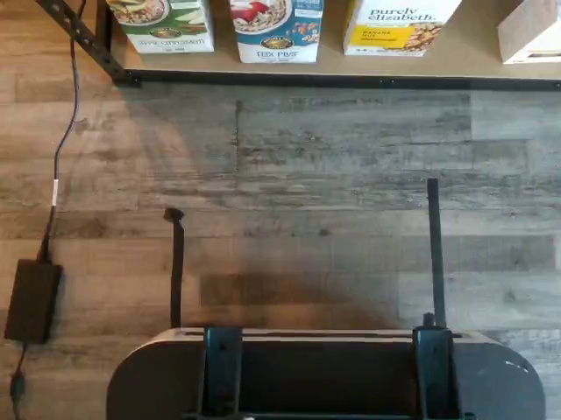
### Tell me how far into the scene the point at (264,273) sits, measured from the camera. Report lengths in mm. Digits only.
941

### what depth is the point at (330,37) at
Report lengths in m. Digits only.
0.888

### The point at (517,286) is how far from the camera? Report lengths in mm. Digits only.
942

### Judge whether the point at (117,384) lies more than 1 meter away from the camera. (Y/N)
N

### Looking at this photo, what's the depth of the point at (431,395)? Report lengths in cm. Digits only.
58.6

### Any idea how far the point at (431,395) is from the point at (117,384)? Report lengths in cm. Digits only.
35.5

